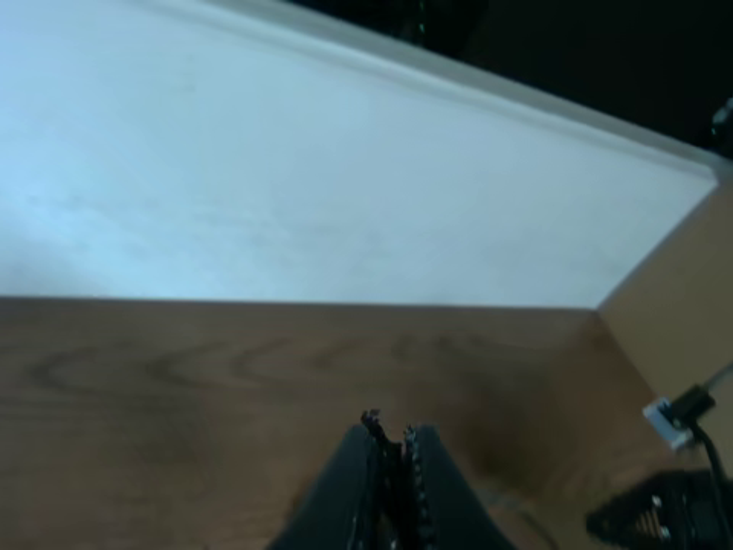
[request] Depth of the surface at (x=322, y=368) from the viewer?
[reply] 67.1 centimetres
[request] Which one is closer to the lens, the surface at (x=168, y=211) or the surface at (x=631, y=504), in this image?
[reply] The surface at (x=631, y=504)
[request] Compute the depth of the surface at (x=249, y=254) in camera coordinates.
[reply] 64.0 centimetres
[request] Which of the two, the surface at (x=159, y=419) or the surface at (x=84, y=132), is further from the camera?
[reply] The surface at (x=159, y=419)
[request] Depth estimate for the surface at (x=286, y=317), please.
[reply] 71.0 centimetres
